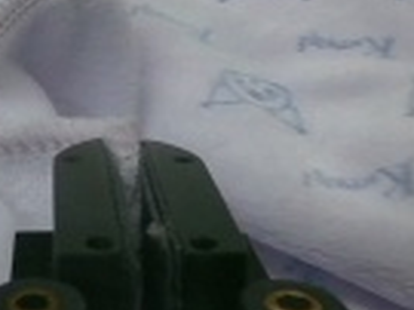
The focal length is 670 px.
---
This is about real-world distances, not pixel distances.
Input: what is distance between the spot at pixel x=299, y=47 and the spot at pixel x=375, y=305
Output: About 3.2 inches.
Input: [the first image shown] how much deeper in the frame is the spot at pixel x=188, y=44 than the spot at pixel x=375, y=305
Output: Roughly 1.7 inches.
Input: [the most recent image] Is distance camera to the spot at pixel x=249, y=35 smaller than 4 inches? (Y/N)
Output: N.
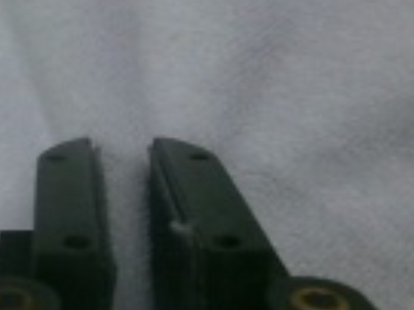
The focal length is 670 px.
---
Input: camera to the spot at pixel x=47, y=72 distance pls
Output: It's about 5.4 inches away.
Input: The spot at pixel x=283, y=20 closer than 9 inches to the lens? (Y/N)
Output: Y.
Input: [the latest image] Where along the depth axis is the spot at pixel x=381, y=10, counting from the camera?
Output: Looks like 5.4 inches.
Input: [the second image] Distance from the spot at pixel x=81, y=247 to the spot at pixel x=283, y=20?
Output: Looks like 3.0 inches.
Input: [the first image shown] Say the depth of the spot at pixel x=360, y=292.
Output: About 6.3 inches.
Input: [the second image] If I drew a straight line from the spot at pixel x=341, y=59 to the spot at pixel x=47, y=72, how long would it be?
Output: Around 2.3 inches, point to point.
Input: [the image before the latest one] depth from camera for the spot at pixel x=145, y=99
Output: Estimated at 7.4 inches.
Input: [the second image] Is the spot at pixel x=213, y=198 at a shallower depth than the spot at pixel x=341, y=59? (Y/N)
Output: Y.
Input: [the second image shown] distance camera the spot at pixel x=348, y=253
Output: It's about 4.6 inches away.
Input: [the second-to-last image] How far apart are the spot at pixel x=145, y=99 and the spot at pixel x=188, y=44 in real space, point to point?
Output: About 1.0 inches apart.
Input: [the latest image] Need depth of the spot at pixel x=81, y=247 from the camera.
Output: The depth is 3.2 inches.
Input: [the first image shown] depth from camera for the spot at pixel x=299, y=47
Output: Depth: 8.2 inches.
